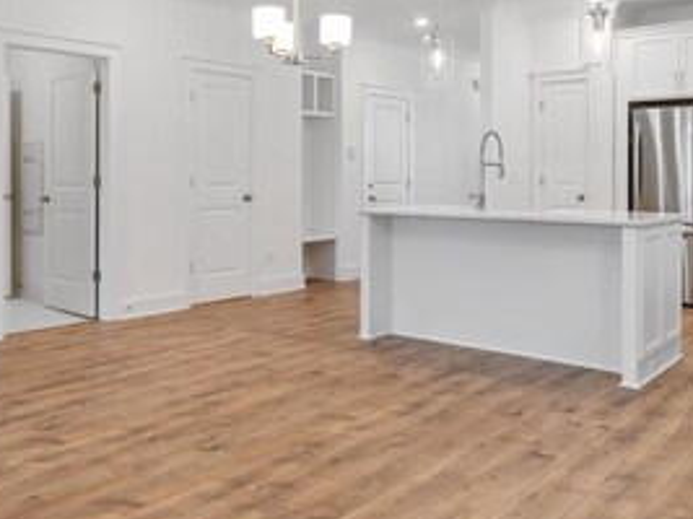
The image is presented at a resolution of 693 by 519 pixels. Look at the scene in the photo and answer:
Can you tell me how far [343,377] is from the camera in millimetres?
4479

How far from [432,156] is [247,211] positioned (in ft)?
10.0

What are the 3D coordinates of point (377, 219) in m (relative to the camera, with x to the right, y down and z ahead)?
(0.22, -0.30, 5.40)

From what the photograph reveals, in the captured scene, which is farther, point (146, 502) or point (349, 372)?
point (349, 372)

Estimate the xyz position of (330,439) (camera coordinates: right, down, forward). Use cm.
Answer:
(-7, 77, 349)

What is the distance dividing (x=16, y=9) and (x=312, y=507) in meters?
4.26

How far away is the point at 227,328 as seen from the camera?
5883mm

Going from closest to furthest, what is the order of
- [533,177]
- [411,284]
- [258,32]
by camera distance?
[258,32]
[411,284]
[533,177]

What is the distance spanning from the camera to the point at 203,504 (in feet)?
9.42

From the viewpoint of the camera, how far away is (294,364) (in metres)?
4.79

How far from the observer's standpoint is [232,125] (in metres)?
6.99

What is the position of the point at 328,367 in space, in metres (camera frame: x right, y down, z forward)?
(-0.11, 0.62, 4.71)

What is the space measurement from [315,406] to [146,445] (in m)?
0.88

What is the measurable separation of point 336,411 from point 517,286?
164 cm

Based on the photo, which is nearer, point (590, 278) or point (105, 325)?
point (590, 278)

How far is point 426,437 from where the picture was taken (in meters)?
3.53

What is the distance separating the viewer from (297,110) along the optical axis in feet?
24.6

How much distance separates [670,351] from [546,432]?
1606 mm

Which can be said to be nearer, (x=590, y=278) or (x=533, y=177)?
(x=590, y=278)

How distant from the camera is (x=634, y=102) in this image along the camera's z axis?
6.92 meters

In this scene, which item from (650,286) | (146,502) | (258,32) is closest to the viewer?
(146,502)

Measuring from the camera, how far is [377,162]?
8.61 metres

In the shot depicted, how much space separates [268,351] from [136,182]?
6.75 feet
